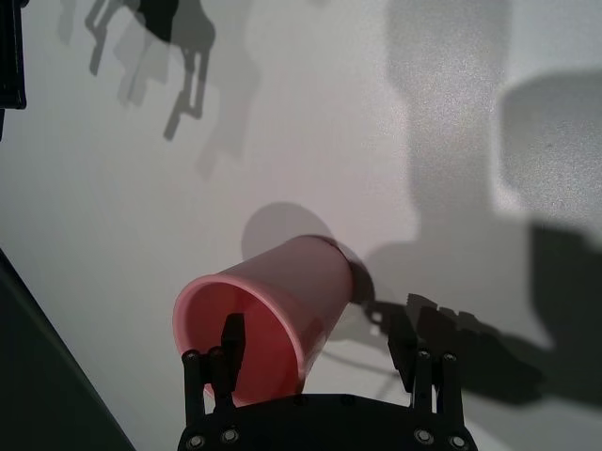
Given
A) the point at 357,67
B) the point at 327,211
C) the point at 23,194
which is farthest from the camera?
the point at 23,194

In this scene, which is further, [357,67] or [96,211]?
[96,211]

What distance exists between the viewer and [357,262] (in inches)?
8.27

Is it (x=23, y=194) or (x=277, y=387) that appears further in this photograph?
(x=23, y=194)

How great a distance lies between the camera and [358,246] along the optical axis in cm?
20.7

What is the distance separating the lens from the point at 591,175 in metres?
0.150

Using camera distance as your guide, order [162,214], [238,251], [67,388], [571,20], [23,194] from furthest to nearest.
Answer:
1. [67,388]
2. [23,194]
3. [162,214]
4. [238,251]
5. [571,20]

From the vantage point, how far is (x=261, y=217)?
0.767 ft

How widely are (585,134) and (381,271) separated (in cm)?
11.0

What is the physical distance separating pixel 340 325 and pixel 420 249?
7.1 cm

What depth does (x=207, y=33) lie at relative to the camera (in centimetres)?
21.7

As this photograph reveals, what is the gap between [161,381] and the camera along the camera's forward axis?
333 mm

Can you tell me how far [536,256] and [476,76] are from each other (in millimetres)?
85

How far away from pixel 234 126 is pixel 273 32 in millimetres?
57

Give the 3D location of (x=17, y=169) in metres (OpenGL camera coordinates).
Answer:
(-0.271, 0.054, -0.353)

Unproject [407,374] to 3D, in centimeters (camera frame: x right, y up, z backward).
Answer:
(4.2, -5.8, -14.2)

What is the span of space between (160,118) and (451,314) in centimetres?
21.9

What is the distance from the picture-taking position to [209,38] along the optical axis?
8.55 inches

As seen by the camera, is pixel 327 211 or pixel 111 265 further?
pixel 111 265

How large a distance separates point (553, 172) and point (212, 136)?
185mm

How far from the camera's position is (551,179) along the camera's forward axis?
15.7cm

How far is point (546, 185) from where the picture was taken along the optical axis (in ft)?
0.518

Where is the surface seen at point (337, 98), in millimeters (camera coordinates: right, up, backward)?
(20, 66, -191)
